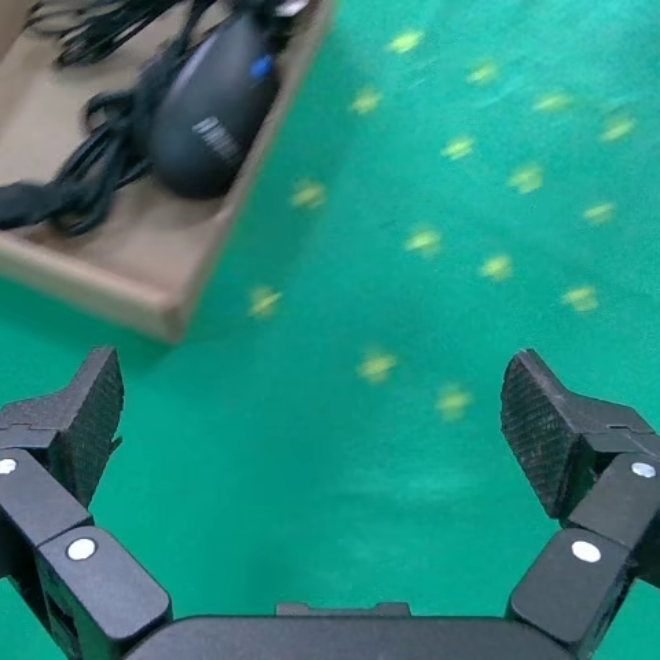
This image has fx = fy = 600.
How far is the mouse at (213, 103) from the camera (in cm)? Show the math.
Physical size ≈ 4.7 cm
Edges: (173, 83), (260, 128)
Size in the image = sqrt((260 - 173)^2 + (128 - 83)^2) = 98 px
Distance from the camera = focal length * physical size / size in the image = 600 * 4.7 / 98 = 28.8 cm
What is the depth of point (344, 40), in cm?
38.6
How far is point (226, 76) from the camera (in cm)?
28.9
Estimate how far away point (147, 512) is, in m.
0.294
